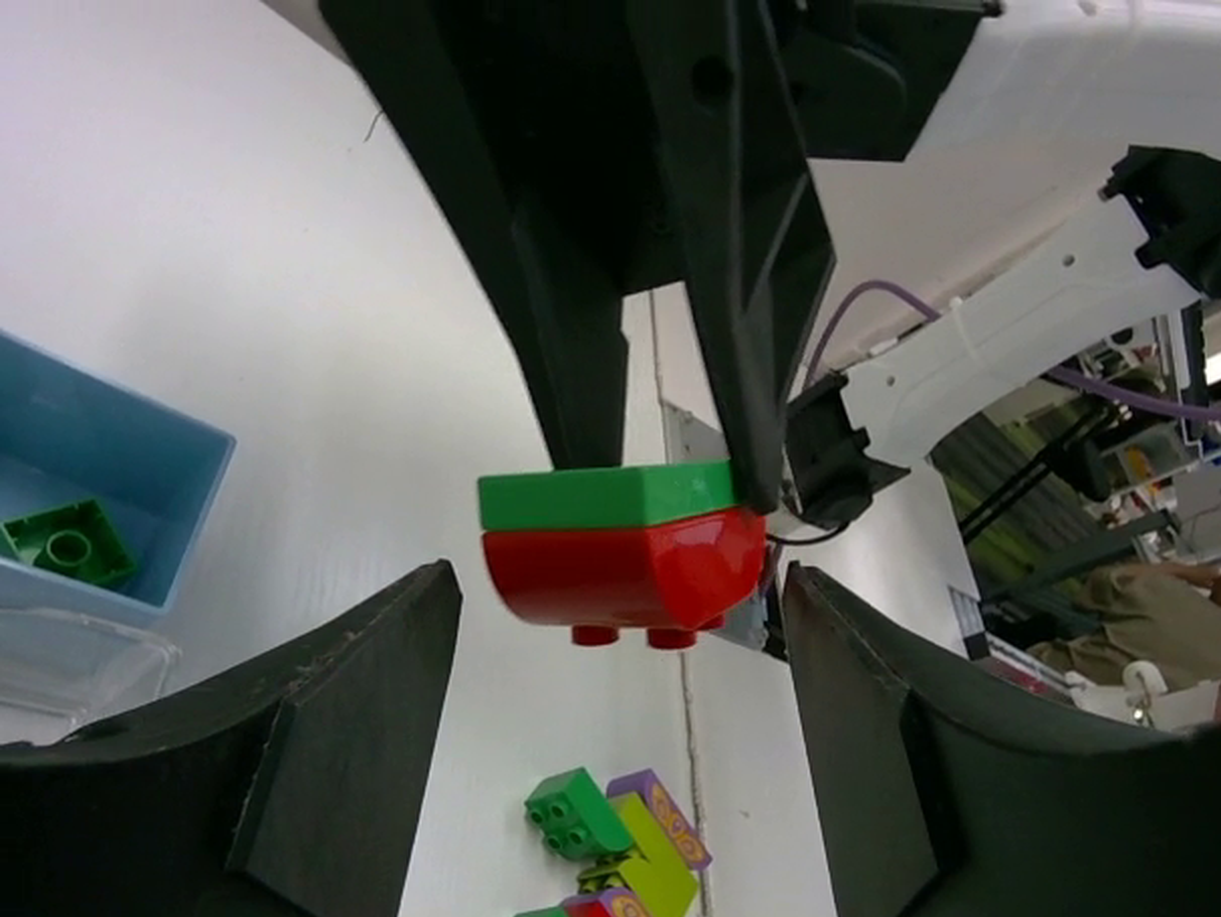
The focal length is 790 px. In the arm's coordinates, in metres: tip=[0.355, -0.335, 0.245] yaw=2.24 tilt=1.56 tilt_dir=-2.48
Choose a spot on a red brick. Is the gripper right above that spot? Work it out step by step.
Red brick: at (625, 575)
Spot straight below the gripper: (616, 582)
Offset right in the picture ≈ -0.014 m
Offset up in the picture ≈ -0.012 m
Picture right, in the arm's axes = (cos(yaw), sin(yaw)) = (cos(2.24), sin(2.24)) = (-0.620, 0.784)
Picture up, in the arm's axes = (-sin(yaw), cos(yaw)) = (-0.784, -0.620)
Move = offset right * picture right + offset up * picture up = -0.014 * (-0.620, 0.784) + (-0.012) * (-0.784, -0.620) = (0.018, -0.004) m
Goal = tip + move = (0.355, -0.335) + (0.018, -0.004) = (0.373, -0.339) m
Distance to move = sqrt(0.018^2 + (-0.004)^2) = 0.018 m
Lined up (within 0.02 m)? 0.018 < 0.02, so yes
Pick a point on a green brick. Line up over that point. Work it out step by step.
Green brick: at (67, 539)
Spot straight below the gripper: (616, 582)
Offset right in the picture ≈ -0.080 m
Offset up in the picture ≈ 0.082 m
Picture right, in the arm's axes = (cos(yaw), sin(yaw)) = (cos(2.24), sin(2.24)) = (-0.620, 0.784)
Picture up, in the arm's axes = (-sin(yaw), cos(yaw)) = (-0.784, -0.620)
Move = offset right * picture right + offset up * picture up = -0.080 * (-0.620, 0.784) + 0.082 * (-0.784, -0.620) = (-0.015, -0.114) m
Goal = tip + move = (0.355, -0.335) + (-0.015, -0.114) = (0.340, -0.449) m
Distance to move = sqrt((-0.015)^2 + (-0.114)^2) = 0.115 m
Lined up before moving (within 0.02 m)? 0.115 >= 0.02, so no
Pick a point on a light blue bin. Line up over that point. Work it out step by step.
Light blue bin: at (101, 454)
Spot straight below the gripper: (616, 582)
Offset right in the picture ≈ -0.083 m
Offset up in the picture ≈ 0.116 m
Picture right, in the arm's axes = (cos(yaw), sin(yaw)) = (cos(2.24), sin(2.24)) = (-0.620, 0.784)
Picture up, in the arm's axes = (-sin(yaw), cos(yaw)) = (-0.784, -0.620)
Move = offset right * picture right + offset up * picture up = -0.083 * (-0.620, 0.784) + 0.116 * (-0.784, -0.620) = (-0.039, -0.137) m
Goal = tip + move = (0.355, -0.335) + (-0.039, -0.137) = (0.316, -0.472) m
Distance to move = sqrt((-0.039)^2 + (-0.137)^2) = 0.142 m
Lined up before moving (within 0.02 m)? 0.142 >= 0.02, so no
